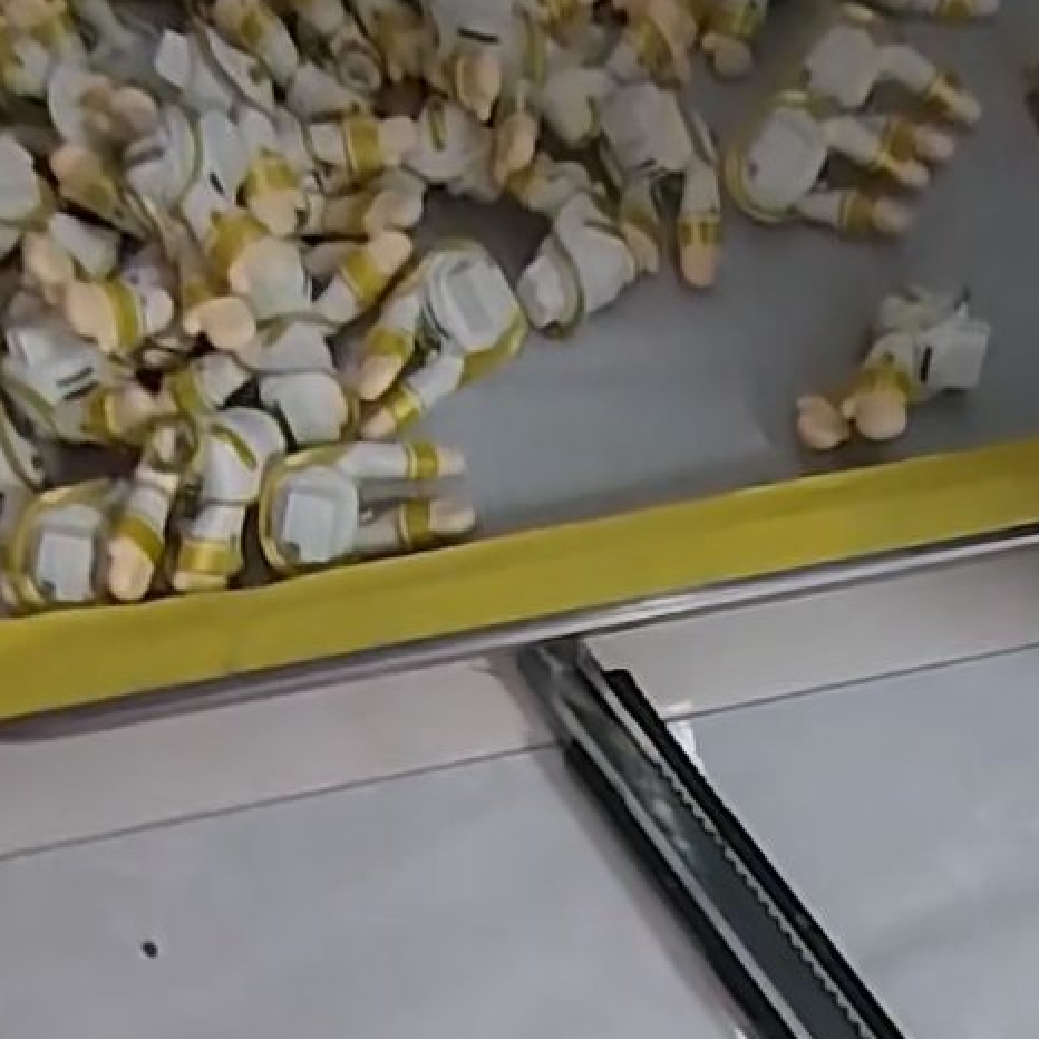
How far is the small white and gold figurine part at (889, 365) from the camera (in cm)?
21.2
